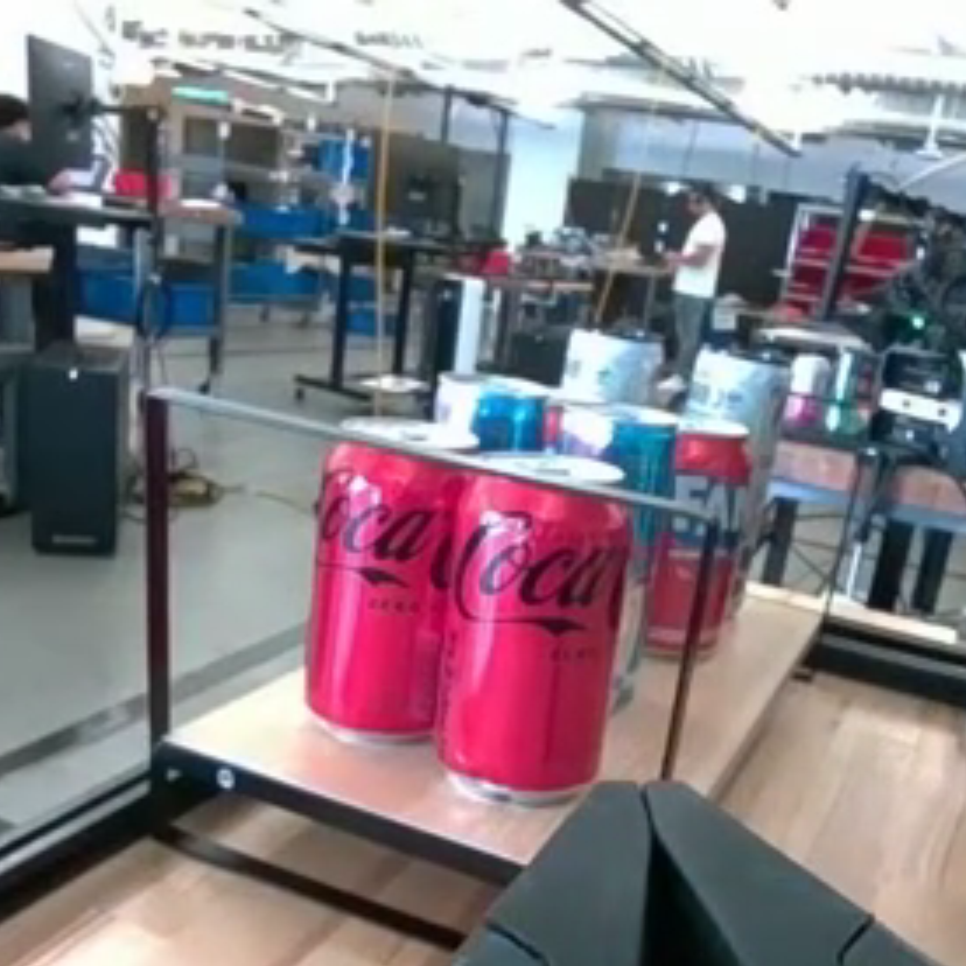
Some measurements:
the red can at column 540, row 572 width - 0.061 m
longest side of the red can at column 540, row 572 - 0.116 m
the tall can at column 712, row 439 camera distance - 0.566 m
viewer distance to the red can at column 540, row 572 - 0.398 m
